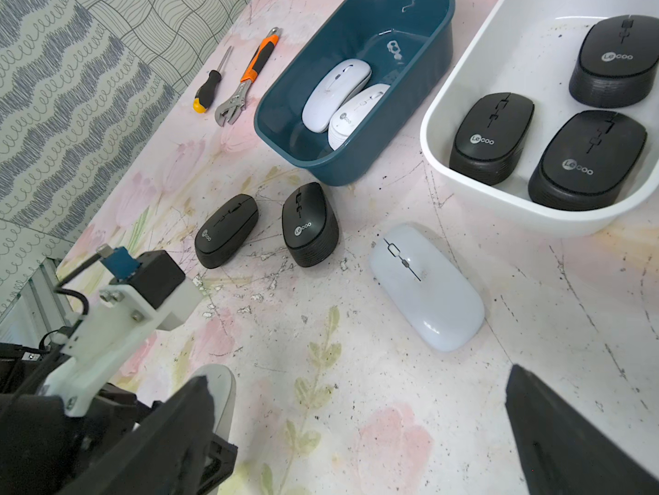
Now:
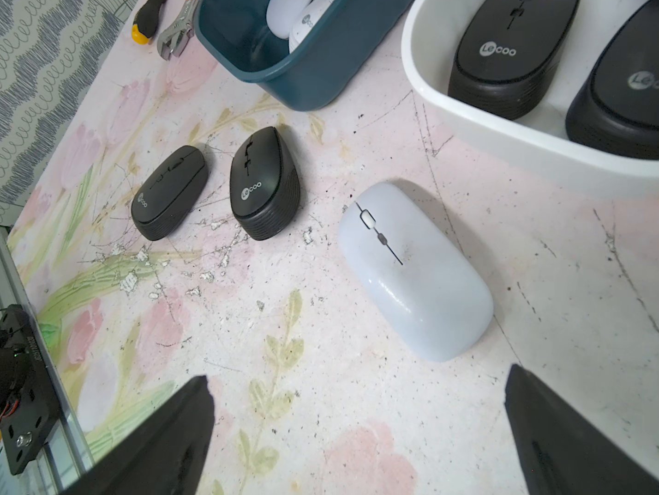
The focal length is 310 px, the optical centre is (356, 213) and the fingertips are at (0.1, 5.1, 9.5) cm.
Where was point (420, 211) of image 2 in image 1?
[432, 245]
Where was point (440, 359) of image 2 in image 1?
[448, 351]
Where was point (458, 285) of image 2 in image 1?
[460, 297]
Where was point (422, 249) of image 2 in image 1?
[435, 271]
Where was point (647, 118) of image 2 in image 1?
[575, 187]
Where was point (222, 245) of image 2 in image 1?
[271, 272]
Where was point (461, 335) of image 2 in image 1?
[463, 333]
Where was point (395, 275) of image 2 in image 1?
[415, 289]
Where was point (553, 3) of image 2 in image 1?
[517, 112]
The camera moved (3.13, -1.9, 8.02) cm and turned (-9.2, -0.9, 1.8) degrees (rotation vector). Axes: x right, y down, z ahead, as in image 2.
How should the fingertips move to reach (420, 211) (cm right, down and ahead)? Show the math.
In image 1: (432, 245)
Lens distortion: small, but non-square pixels can throw off triangulation
Depth: about 19.1 cm
Right of the camera = (x - centre x) * depth / focal length = (420 - 356) * 19.1 / 310 = 3.9 cm
Down from the camera = (y - centre y) * depth / focal length = (211 - 213) * 19.1 / 310 = -0.1 cm
From the fingertips = (right, down, depth) - fingertips = (3.9, -0.1, 19.1) - (0.1, 5.1, 9.5) = (3.8, -5.2, 9.6) cm
Is that point where the fingertips would close? no
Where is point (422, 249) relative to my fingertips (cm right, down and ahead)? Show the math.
In image 1: (435, 271)
Lens distortion: small, but non-square pixels can throw off triangulation
Depth: about 17.8 cm
Right of the camera: about 3.8 cm
Down from the camera: about 1.9 cm
From the fingertips = (right, down, depth) - fingertips = (3.8, 1.9, 17.8) - (0.1, 5.1, 9.5) = (3.7, -3.2, 8.3) cm
Is that point where the fingertips would close? no
